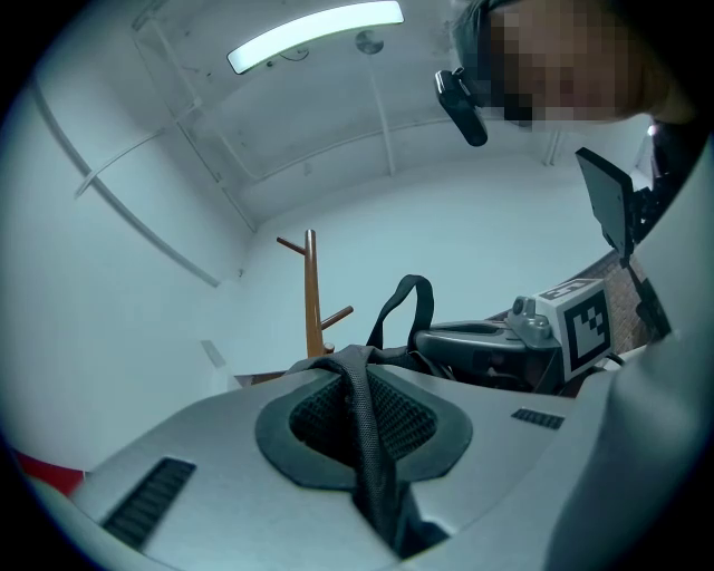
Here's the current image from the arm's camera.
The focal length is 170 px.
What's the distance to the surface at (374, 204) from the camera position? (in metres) 1.390 m.
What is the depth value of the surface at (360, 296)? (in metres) The depth is 1.006 m.
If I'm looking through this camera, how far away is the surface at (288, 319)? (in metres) The surface at (288, 319) sits about 1.068 m away.
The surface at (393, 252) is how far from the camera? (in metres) I'd estimate 1.093 m.
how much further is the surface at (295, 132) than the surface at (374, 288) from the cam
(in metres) About 0.226 m.
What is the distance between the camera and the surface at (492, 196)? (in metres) About 1.100 m from the camera.
